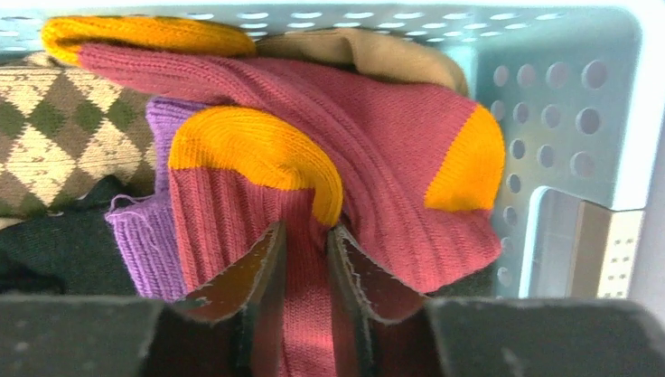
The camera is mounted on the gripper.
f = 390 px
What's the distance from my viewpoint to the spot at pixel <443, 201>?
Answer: 15.6 cm
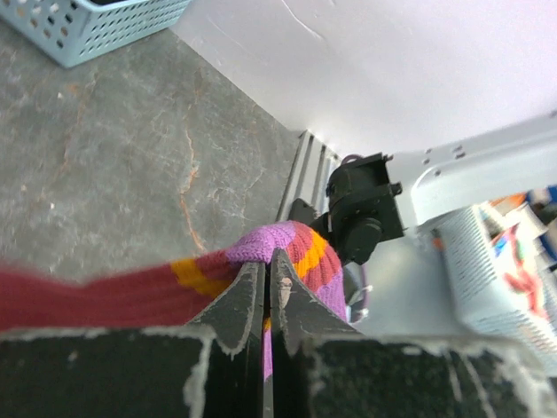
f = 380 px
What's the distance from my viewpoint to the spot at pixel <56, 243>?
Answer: 28.6 cm
